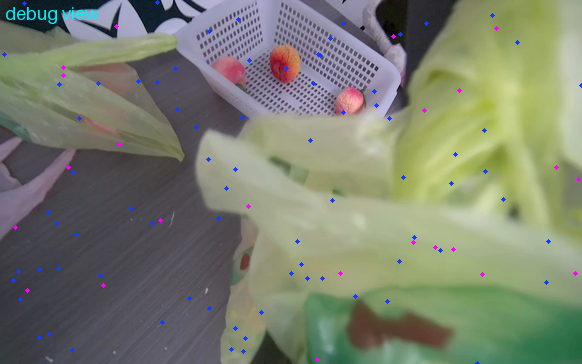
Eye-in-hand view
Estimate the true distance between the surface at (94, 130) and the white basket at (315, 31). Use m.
0.419 m

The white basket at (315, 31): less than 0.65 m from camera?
yes

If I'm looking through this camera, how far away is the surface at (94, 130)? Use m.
0.258 m

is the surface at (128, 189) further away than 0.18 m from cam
yes

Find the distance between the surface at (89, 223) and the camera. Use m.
0.297 m

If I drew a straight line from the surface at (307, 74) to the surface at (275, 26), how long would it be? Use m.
0.123 m

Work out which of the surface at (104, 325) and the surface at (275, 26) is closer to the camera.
the surface at (104, 325)

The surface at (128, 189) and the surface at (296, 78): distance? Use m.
0.388 m

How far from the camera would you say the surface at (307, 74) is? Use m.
0.488 m

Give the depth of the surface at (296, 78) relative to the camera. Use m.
0.479 m

